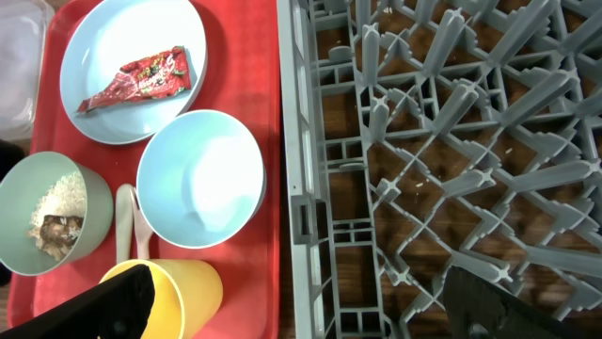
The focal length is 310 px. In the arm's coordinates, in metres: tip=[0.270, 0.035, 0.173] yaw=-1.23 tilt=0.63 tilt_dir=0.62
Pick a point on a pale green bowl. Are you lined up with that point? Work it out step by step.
Pale green bowl: pixel (44, 166)
Going straight down, the gripper lands at: (337, 245)
Error right in the picture ~ -0.303 m
Error up in the picture ~ 0.073 m
Picture right, in the arm's axes = (cos(yaw), sin(yaw)) = (cos(-1.23), sin(-1.23)) = (0.334, -0.942)
Picture up, in the arm's axes = (-sin(yaw), cos(yaw)) = (0.942, 0.334)
Move = error right * picture right + error up * picture up = -0.303 * (0.334, -0.942) + 0.073 * (0.942, 0.334) = (-0.032, 0.310) m
Target = tip + move = (0.270, 0.035) + (-0.032, 0.310) = (0.238, 0.345) m
Distance to move = sqrt((-0.032)**2 + 0.310**2) = 0.312 m
Lined up (within 0.02 m)? 0.312 >= 0.02, so no
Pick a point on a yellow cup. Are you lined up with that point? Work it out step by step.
Yellow cup: pixel (189, 290)
Going straight down, the gripper lands at: (337, 245)
Error right in the picture ~ -0.105 m
Error up in the picture ~ -0.033 m
Picture right, in the arm's axes = (cos(yaw), sin(yaw)) = (cos(-1.23), sin(-1.23)) = (0.334, -0.942)
Picture up, in the arm's axes = (-sin(yaw), cos(yaw)) = (0.942, 0.334)
Move = error right * picture right + error up * picture up = -0.105 * (0.334, -0.942) + (-0.033) * (0.942, 0.334) = (-0.066, 0.088) m
Target = tip + move = (0.270, 0.035) + (-0.066, 0.088) = (0.204, 0.123) m
Distance to move = sqrt((-0.066)**2 + 0.088**2) = 0.110 m
Lined up (within 0.02 m)? 0.110 >= 0.02, so no
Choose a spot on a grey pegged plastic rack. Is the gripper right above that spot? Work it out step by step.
Grey pegged plastic rack: pixel (562, 55)
Going straight down, the gripper lands at: (337, 245)
Error right in the picture ~ 0.182 m
Error up in the picture ~ 0.152 m
Picture right, in the arm's axes = (cos(yaw), sin(yaw)) = (cos(-1.23), sin(-1.23)) = (0.334, -0.942)
Picture up, in the arm's axes = (-sin(yaw), cos(yaw)) = (0.942, 0.334)
Move = error right * picture right + error up * picture up = 0.182 * (0.334, -0.942) + 0.152 * (0.942, 0.334) = (0.204, -0.121) m
Target = tip + move = (0.270, 0.035) + (0.204, -0.121) = (0.474, -0.086) m
Distance to move = sqrt(0.204**2 + (-0.121)**2) = 0.237 m
Lined up (within 0.02 m)? 0.237 >= 0.02, so no
